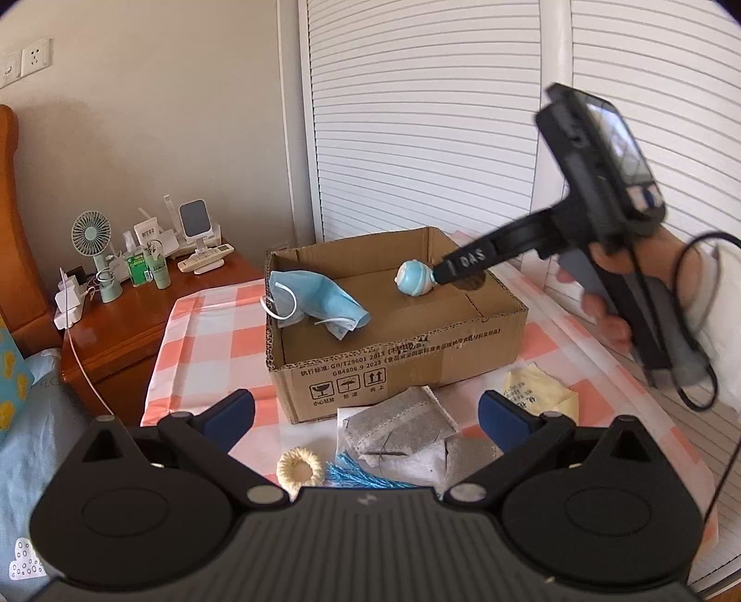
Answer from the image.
Operator: Suppose the image is mirrored top-to-bottom; is the pale blue round toy then positioned lower in it than the blue tassel?
1: no 2: yes
Robot: 2: yes
Operator: With a barrier placed midway between the pale blue round toy and the blue surgical mask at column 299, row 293, which side of it in the image, right or left, would the arm reach to grab the pale blue round toy?
1: right 2: left
Robot: 1: right
